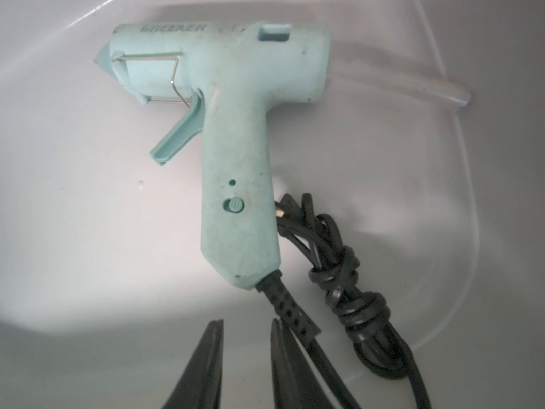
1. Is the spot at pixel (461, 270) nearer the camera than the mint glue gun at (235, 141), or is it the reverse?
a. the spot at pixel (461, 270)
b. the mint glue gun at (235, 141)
b. the mint glue gun at (235, 141)
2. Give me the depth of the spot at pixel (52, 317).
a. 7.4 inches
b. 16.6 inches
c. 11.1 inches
a. 7.4 inches
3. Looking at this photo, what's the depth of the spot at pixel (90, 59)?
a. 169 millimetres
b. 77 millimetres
a. 169 millimetres
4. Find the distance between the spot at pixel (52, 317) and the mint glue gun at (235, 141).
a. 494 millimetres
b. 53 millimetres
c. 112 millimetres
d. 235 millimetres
d. 235 millimetres
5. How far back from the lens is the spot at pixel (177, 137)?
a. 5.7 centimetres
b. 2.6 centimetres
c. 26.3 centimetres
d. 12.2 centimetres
d. 12.2 centimetres
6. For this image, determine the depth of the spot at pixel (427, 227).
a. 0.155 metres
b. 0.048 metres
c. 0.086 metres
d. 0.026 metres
a. 0.155 metres
